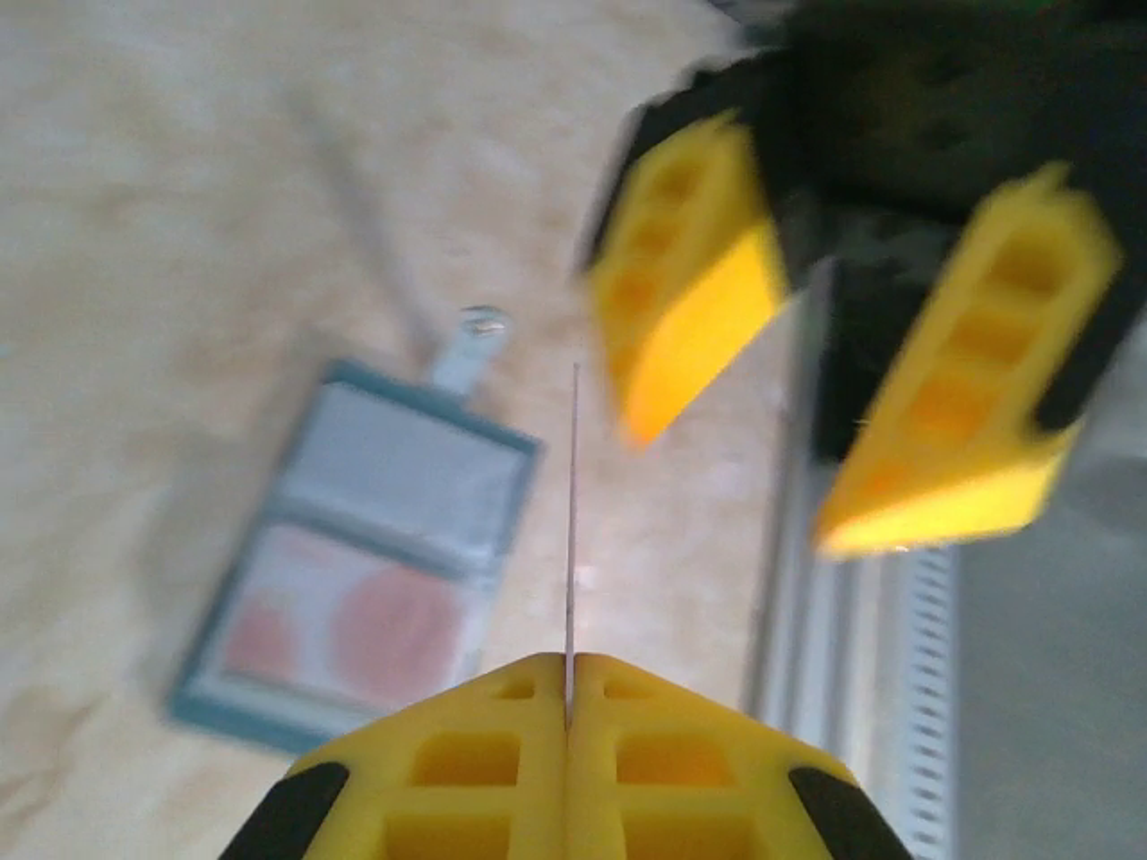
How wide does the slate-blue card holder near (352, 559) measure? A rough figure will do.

11 centimeters.

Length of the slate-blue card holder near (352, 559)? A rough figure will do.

20 centimeters.

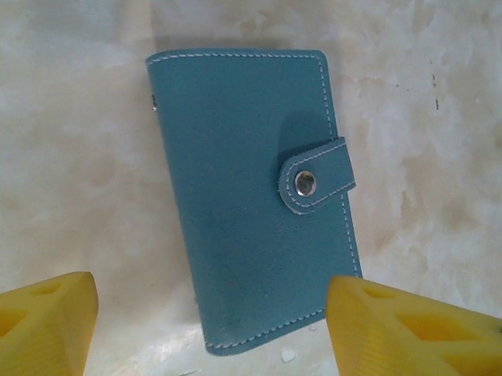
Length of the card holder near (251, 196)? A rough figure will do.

11 centimeters.

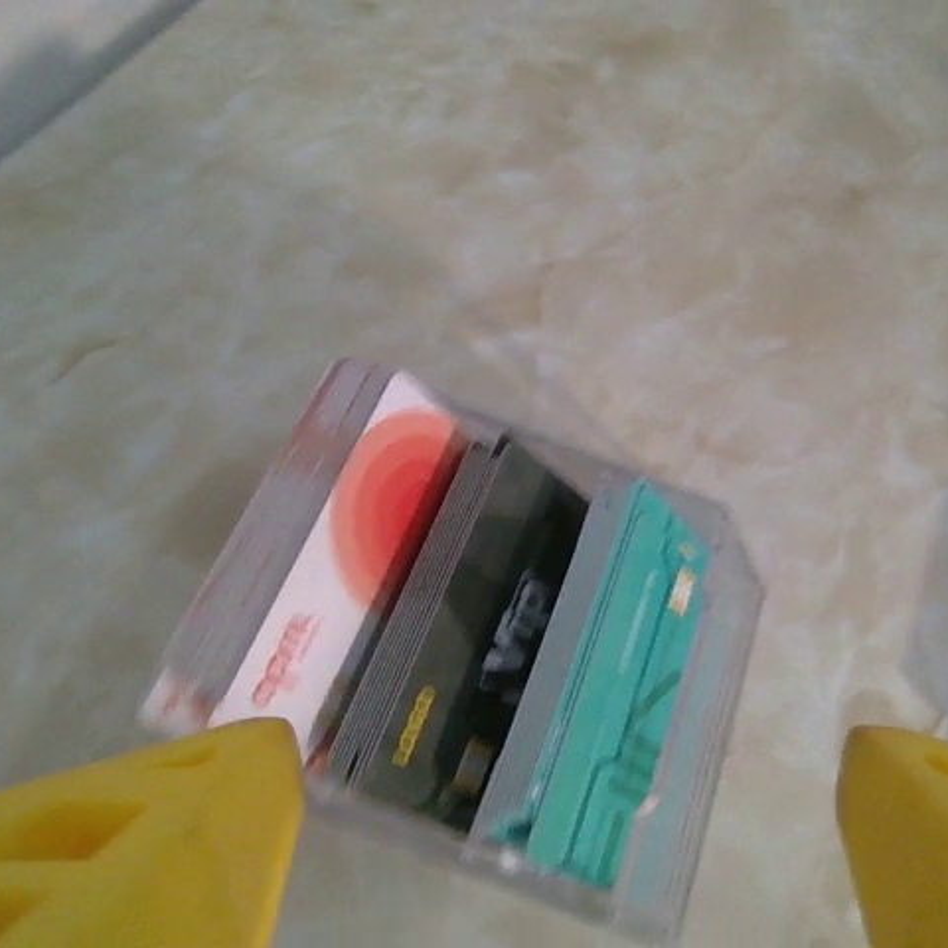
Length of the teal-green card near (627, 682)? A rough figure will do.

9 centimeters.

